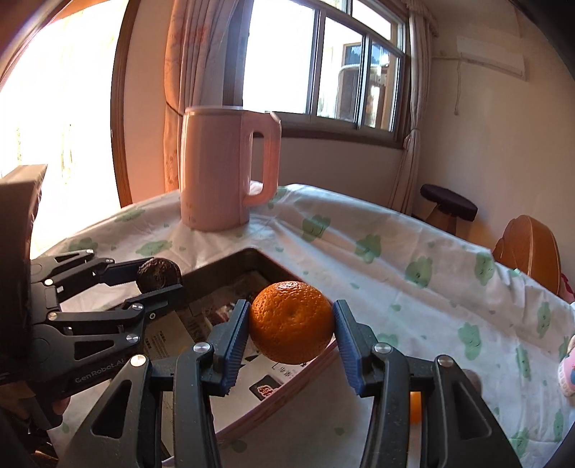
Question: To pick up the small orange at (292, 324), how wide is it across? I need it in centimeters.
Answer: About 4.2 cm, judging by the image.

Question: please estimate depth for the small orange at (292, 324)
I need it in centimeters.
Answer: I'd estimate 9.8 cm.

